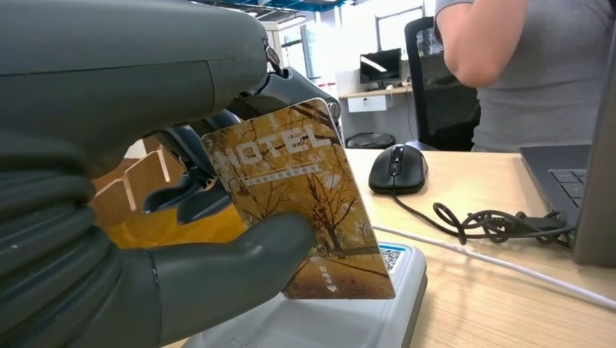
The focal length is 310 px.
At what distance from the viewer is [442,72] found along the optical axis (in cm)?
77.1
